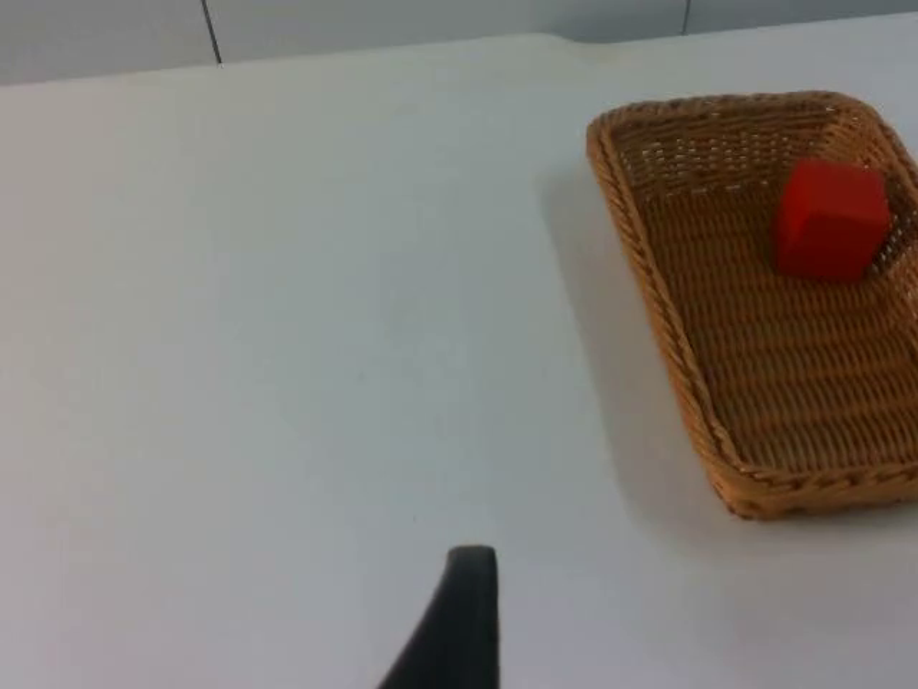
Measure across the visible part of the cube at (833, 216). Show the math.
Actual span ≈ 7.2 cm
Opposite edges: (824, 279), (842, 162)
Span in the image = √((842 - 824)² + (279 - 162)²) = 118 px
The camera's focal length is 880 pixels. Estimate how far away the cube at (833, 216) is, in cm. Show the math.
Distance = focal length × actual span / span in the image = 880 × 7.2 / 118 = 53.7 cm
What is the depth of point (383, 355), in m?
0.54
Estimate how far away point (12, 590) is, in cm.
44.5
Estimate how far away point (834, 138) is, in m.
0.60
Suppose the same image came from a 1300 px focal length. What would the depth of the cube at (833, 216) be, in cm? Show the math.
Distance = focal length × actual span / span in the image = 1300 × 7.2 / 118 = 79.3 cm
